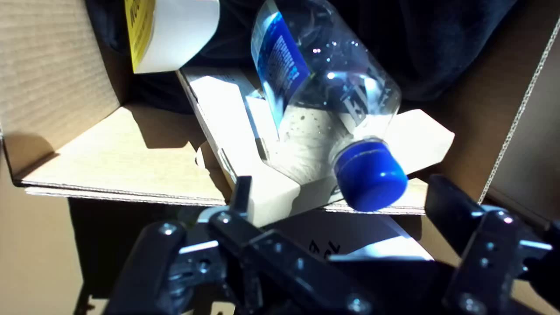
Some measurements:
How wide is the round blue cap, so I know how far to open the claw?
2.8 cm.
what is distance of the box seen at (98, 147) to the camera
25.5 cm.
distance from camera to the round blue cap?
13.8 cm.
